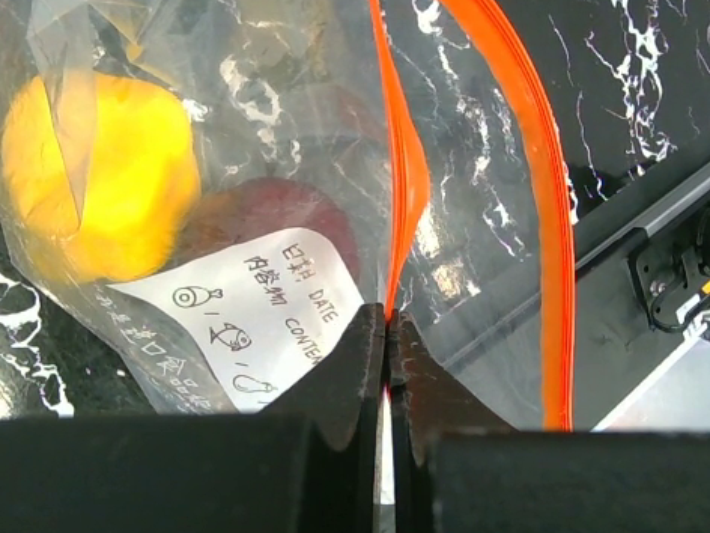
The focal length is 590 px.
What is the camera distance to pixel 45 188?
21.7cm

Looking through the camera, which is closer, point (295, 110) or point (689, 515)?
point (689, 515)

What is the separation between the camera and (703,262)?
48.7 centimetres

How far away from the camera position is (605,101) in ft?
1.441

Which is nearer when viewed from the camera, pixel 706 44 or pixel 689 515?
pixel 689 515

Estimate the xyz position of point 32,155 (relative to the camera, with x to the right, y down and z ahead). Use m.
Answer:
(-0.117, -0.041, 0.220)

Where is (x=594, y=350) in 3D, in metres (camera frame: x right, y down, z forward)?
(0.192, 0.067, 0.459)

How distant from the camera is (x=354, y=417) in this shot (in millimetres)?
81

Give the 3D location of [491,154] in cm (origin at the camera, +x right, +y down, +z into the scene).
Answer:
(9.4, -7.7, 39.7)

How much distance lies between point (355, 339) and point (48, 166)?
155mm

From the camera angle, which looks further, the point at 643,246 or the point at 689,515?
the point at 643,246

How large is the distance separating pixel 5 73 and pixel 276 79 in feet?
0.416

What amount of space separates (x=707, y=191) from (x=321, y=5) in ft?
1.243

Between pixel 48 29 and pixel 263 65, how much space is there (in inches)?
4.50

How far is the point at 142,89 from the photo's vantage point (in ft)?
0.760

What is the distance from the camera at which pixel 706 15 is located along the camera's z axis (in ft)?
1.581

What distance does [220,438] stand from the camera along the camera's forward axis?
3.6 cm

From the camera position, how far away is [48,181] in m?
0.217

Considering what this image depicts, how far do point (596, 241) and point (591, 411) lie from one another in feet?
0.450

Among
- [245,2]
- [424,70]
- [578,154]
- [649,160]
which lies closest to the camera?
[245,2]

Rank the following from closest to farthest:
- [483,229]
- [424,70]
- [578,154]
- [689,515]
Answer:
[689,515] → [424,70] → [483,229] → [578,154]

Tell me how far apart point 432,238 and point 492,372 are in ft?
0.367

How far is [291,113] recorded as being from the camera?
1.051 ft
